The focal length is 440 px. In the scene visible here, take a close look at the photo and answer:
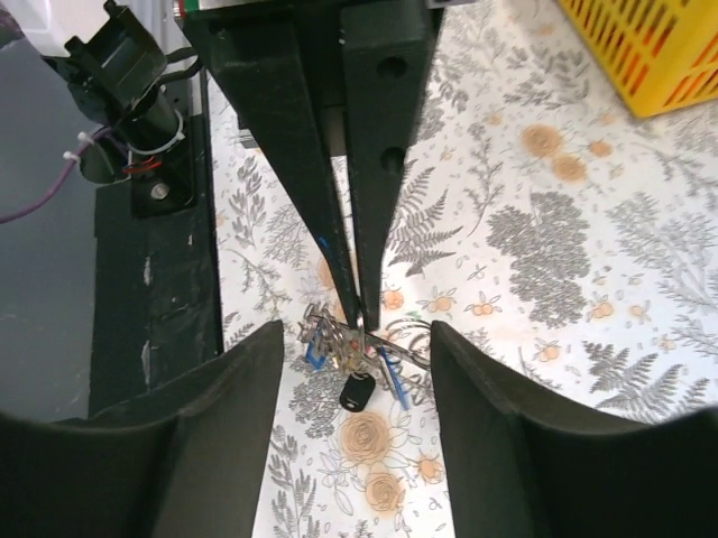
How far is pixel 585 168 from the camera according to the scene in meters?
0.415

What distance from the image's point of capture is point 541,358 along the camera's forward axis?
1.156 feet

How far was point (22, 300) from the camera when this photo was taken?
43.7 cm

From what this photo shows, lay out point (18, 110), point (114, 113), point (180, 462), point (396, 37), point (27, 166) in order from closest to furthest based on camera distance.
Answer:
point (180, 462) < point (396, 37) < point (114, 113) < point (27, 166) < point (18, 110)

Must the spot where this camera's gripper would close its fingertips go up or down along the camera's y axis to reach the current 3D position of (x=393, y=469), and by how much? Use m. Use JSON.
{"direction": "down", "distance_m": 0.129}

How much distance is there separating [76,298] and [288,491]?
28.1 centimetres

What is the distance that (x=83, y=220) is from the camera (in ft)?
1.534

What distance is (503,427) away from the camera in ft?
0.238

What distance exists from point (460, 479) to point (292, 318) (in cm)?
30.0

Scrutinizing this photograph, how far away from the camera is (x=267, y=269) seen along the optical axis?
0.415m

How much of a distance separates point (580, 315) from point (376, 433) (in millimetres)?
193

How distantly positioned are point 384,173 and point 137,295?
36.2cm

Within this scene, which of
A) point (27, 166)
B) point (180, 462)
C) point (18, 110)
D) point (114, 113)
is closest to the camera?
point (180, 462)

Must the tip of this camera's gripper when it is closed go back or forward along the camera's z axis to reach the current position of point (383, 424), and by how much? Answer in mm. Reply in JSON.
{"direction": "forward", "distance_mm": 198}

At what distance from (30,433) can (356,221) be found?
122mm

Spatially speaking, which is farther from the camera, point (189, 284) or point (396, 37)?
point (189, 284)

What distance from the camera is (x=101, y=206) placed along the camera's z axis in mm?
471

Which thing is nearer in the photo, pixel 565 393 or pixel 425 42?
pixel 425 42

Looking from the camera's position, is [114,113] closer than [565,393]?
No

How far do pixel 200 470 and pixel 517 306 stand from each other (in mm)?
338

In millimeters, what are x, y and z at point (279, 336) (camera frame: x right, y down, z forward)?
(-26, 20, 142)

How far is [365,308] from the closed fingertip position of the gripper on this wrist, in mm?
31

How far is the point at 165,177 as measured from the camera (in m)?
0.468

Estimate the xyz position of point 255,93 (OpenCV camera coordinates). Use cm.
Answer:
(-2.7, -4.7, 11.3)

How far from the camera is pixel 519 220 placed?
1.321 feet

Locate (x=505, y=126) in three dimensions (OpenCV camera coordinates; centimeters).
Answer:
(14.8, -15.0, 44.6)

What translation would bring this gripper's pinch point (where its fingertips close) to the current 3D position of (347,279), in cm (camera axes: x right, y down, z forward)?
(-0.3, -1.7, 2.0)
